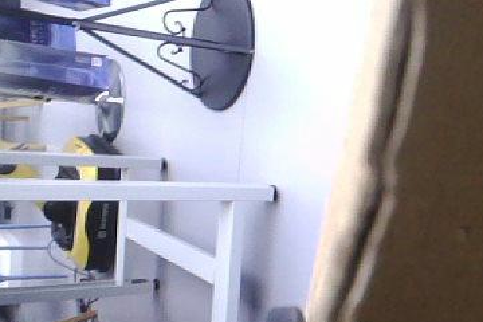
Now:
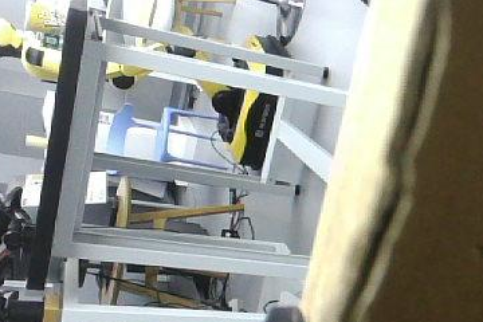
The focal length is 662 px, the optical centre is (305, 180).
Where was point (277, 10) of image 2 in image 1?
[95, 108]
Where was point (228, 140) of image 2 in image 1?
[68, 247]
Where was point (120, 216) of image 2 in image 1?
out of view
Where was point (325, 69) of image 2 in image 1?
[163, 160]
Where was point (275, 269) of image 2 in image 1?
out of view
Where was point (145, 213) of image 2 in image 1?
out of view
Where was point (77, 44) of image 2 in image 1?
out of view
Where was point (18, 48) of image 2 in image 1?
out of view
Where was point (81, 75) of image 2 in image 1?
out of view
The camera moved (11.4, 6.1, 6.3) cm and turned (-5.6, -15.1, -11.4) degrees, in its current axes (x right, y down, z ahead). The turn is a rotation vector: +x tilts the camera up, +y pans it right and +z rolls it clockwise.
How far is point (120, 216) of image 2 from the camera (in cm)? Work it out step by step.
Same point in image 1: out of view, so can't triangulate
Estimated depth ≈ 341.5 cm
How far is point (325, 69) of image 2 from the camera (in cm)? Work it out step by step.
Same point in image 1: (163, 160)
Lens distortion: small
Without the rotation = (163, 160) rotated by (5.6, 15.1, 11.4) degrees = (351, 86)
Disparity in x = 351 − 325 = 26 px
Pixels from centre = 351 − 305 = 46 px
Depth = (focal length × move right − pixels from centre × move ahead) / disparity = (662 × 11.4 − 46 × 6.3) / 26 = (7546.8 − 289.8) / 26 = 7257 / 26 = 279.1 cm
